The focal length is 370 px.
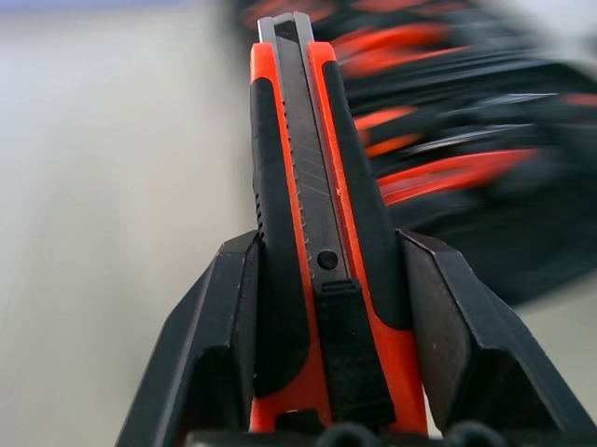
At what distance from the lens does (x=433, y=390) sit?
6.9 cm

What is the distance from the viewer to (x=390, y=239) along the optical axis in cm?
8.7

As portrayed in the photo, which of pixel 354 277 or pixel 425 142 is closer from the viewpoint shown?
pixel 354 277

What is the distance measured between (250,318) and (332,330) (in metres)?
0.018

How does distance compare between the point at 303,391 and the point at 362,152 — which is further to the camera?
the point at 362,152

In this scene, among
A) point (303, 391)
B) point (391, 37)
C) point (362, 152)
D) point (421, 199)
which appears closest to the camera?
point (303, 391)

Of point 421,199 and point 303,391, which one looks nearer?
point 303,391

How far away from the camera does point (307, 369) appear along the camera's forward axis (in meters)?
0.074

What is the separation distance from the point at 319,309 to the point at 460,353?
0.095ft

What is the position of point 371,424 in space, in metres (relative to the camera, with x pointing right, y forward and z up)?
(0.013, 0.068, -0.037)

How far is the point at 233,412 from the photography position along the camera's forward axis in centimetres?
6.3

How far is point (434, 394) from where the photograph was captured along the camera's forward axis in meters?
0.068

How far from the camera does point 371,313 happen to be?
7.9cm

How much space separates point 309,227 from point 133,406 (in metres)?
0.052

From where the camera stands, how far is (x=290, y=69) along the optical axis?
4.71 inches

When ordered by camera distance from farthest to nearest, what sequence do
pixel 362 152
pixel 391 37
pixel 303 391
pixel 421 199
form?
pixel 391 37 → pixel 421 199 → pixel 362 152 → pixel 303 391

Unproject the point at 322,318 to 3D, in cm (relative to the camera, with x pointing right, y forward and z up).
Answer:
(0.5, 7.8, -2.0)

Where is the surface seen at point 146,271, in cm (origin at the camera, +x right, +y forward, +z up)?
(-5.9, 14.2, -1.8)

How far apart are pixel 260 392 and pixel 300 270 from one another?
27mm

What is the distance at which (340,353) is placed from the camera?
0.074 metres

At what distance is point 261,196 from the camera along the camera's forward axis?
0.312ft
